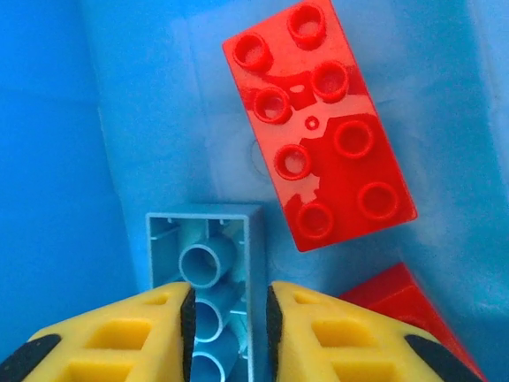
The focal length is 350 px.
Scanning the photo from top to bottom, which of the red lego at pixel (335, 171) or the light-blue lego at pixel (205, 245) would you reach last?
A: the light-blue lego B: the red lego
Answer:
A
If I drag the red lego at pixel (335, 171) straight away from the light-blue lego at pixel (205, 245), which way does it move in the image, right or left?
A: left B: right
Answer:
B
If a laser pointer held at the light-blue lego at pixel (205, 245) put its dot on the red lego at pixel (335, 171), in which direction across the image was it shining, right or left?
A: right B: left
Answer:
A
